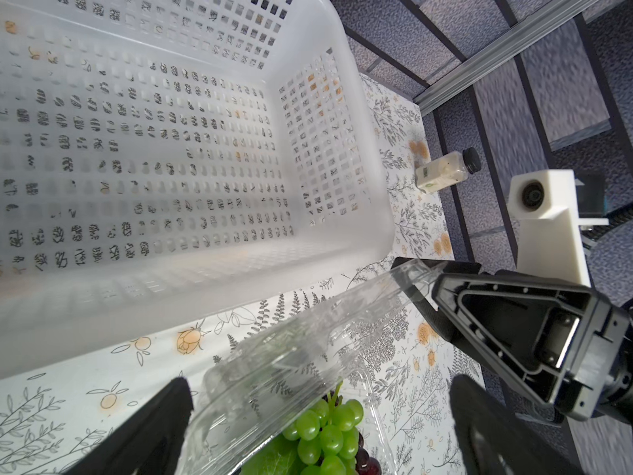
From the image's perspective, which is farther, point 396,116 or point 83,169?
point 396,116

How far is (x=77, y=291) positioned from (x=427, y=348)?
0.443 metres

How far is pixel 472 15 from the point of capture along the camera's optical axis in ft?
1.552

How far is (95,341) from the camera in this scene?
10.8 centimetres

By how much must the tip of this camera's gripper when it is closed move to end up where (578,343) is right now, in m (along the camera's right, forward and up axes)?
(0.141, 0.048, -0.003)

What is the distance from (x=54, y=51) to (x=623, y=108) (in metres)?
0.729

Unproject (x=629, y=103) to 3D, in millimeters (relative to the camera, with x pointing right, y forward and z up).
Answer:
(497, 420, 199)

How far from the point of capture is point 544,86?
500mm

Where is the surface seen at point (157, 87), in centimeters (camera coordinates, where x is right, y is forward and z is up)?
(-14.5, 24.2, 12.8)

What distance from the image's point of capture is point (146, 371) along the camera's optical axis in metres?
0.198

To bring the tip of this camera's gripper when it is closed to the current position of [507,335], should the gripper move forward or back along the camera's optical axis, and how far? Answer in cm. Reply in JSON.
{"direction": "forward", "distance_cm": 6.2}

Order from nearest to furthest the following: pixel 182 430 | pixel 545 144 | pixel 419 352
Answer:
pixel 182 430 < pixel 419 352 < pixel 545 144

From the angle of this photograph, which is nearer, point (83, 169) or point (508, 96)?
point (83, 169)

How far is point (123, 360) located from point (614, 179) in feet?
2.272

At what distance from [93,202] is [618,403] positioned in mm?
351

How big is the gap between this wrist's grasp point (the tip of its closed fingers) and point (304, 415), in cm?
14.2

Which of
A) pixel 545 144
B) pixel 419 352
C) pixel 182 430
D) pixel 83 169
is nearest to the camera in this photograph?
pixel 182 430

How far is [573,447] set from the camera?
0.484m

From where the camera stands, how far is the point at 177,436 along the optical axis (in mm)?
86

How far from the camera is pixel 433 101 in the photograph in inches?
25.21

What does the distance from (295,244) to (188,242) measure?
114mm

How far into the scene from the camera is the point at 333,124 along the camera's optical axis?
0.280 m

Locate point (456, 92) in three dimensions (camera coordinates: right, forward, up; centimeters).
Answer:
(32.4, 61.6, 31.6)

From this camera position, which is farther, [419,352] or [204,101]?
[419,352]

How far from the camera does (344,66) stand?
0.272 metres

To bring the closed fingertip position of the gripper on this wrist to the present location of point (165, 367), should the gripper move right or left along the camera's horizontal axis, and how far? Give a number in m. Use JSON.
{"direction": "left", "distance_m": 0.117}

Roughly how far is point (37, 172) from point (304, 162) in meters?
0.217
